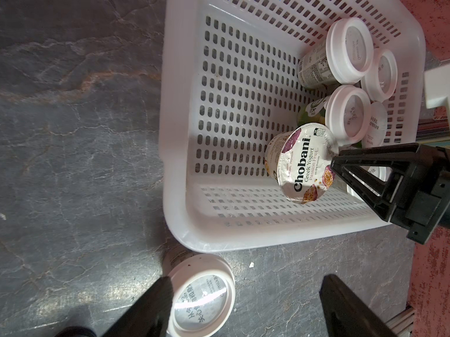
Q1. Pushing the small round white-lidded yogurt cup @ (201, 275) in a straight line until it touches the Chobani cup @ (300, 153): which way does the small round white-lidded yogurt cup @ (201, 275) travel in the camera's view, left or right?
A1. Right.

Q2. To swap the Chobani cup @ (300, 153) and the small round white-lidded yogurt cup @ (201, 275), which way should someone at the camera slide the small round white-lidded yogurt cup @ (201, 275), left or right?
A2. Right.

